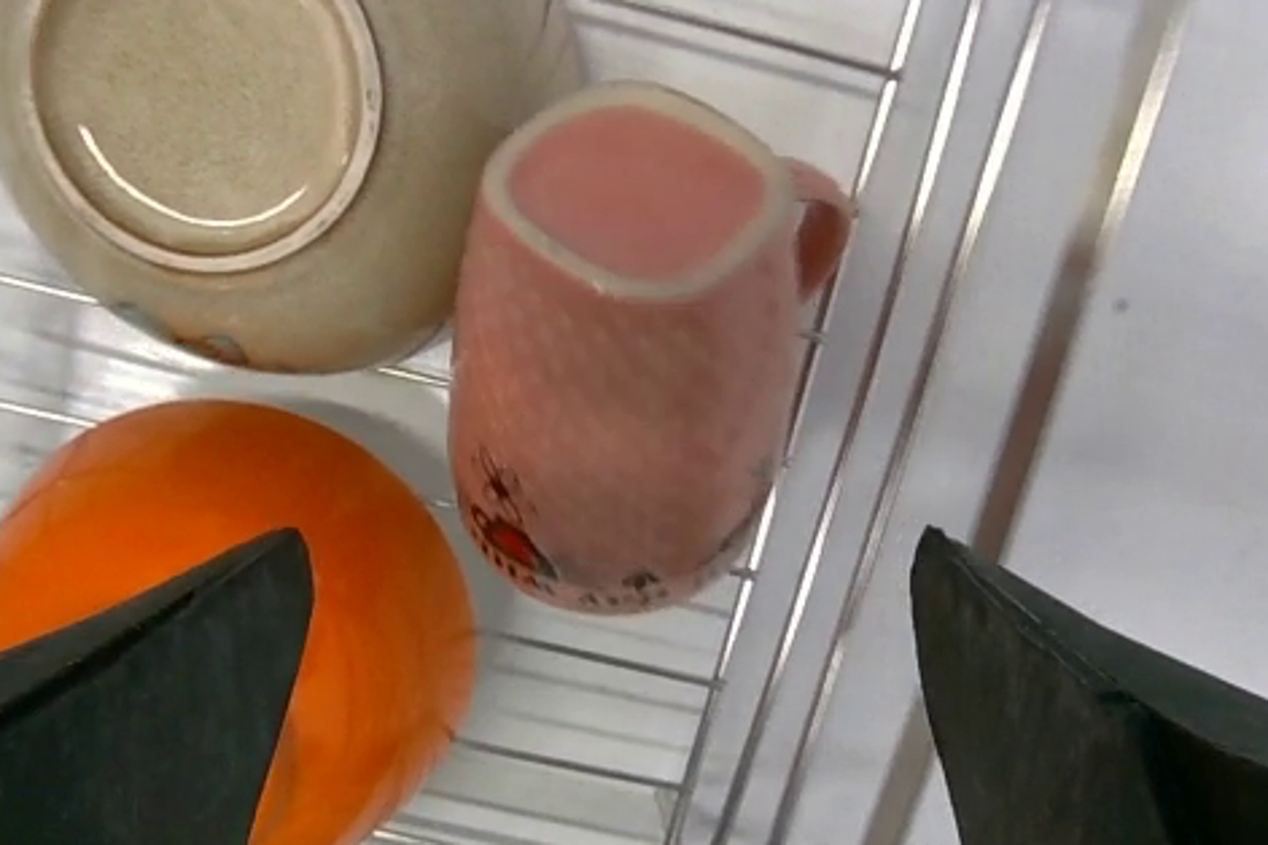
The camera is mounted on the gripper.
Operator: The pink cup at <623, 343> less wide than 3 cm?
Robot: nope
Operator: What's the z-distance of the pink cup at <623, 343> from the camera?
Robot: 15.8 cm
